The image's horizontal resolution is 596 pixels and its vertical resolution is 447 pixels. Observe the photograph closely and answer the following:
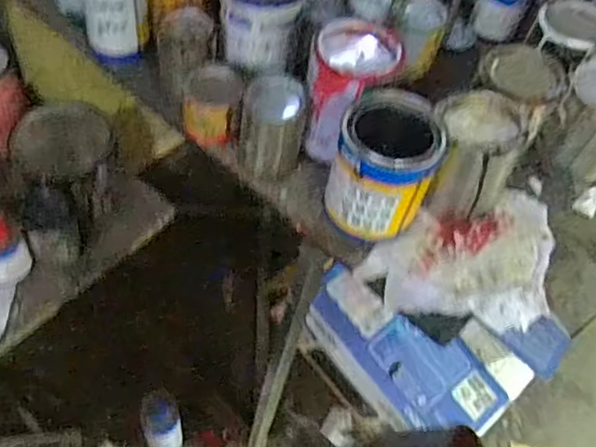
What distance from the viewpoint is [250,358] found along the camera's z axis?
1.495 metres

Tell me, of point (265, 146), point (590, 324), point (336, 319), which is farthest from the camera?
point (590, 324)

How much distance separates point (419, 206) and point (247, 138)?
210 mm

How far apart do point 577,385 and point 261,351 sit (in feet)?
2.573

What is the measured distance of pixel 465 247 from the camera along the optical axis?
2.268 feet

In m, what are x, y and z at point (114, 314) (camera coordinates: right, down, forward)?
(-0.454, 0.225, 1.448)

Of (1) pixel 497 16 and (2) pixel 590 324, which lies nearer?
(1) pixel 497 16

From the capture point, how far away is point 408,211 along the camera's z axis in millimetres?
669

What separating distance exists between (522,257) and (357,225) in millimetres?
185

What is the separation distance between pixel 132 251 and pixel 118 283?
602mm

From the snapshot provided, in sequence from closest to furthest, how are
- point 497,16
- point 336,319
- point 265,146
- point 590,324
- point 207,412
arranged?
point 265,146 < point 497,16 < point 336,319 < point 207,412 < point 590,324

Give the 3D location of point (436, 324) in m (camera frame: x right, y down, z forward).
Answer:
(0.146, 0.108, 0.661)

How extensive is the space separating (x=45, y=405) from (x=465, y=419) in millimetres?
926

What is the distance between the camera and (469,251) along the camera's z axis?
0.689 meters

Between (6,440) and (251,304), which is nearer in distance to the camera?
(6,440)

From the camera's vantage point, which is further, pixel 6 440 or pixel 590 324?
pixel 590 324

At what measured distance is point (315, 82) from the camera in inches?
26.30

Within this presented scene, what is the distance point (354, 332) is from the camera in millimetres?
1181

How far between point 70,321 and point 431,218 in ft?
3.346

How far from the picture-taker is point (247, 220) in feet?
5.096

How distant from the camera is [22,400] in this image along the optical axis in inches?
52.16

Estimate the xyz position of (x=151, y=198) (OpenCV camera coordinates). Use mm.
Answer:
(-227, -39, 920)

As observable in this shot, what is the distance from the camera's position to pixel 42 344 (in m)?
1.370
